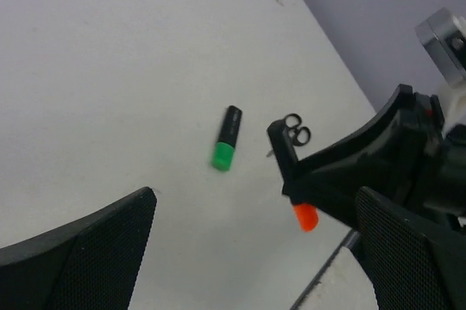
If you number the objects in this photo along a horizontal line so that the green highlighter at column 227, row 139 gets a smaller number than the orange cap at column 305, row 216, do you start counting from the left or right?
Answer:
Left
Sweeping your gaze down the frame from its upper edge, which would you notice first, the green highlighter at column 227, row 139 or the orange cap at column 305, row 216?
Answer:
The green highlighter
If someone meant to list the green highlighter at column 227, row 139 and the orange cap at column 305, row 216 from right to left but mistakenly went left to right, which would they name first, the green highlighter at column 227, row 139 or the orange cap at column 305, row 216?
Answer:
The green highlighter
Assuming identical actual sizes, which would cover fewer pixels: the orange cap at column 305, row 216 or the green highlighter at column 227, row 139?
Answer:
The green highlighter
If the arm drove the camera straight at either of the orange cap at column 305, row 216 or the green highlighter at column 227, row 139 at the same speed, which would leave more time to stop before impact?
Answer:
The green highlighter
